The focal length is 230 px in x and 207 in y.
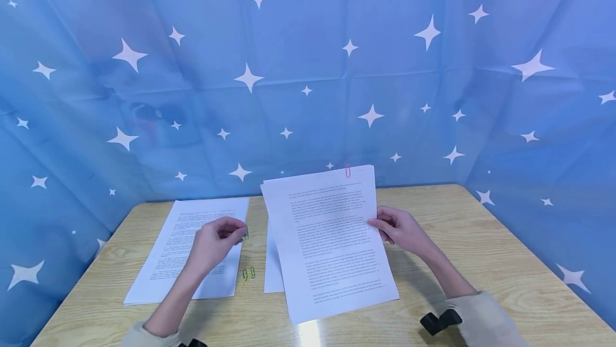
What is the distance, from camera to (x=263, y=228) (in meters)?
0.580

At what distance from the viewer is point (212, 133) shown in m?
0.576

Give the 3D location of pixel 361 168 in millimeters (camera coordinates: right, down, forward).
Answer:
(114, -10, 428)

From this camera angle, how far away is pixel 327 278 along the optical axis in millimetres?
444

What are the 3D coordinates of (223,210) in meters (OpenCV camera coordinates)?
(-0.221, 0.117, 0.645)

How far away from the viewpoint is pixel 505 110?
0.501 metres

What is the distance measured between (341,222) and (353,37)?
41.3 centimetres

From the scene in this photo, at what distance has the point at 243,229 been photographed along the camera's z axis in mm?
446

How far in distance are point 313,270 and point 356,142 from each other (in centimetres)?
36.7

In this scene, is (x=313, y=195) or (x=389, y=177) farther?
(x=389, y=177)

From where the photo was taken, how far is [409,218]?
1.382 ft

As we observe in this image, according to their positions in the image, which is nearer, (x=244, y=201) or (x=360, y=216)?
(x=360, y=216)

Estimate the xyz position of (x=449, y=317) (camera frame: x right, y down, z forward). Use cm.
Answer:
(22.6, 24.4, 34.6)

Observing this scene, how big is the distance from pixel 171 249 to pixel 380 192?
0.587 meters

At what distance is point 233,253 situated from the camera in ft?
1.735

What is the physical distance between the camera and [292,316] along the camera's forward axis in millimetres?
417

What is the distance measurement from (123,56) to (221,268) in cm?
52.8

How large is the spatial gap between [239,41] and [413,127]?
463mm

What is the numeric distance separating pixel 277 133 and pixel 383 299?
1.512 feet

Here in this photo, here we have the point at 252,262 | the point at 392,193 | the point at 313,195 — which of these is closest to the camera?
the point at 313,195

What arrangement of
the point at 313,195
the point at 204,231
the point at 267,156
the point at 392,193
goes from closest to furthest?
the point at 204,231 → the point at 313,195 → the point at 267,156 → the point at 392,193

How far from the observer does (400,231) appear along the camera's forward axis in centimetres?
41.7

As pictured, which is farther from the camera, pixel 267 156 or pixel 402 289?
pixel 267 156
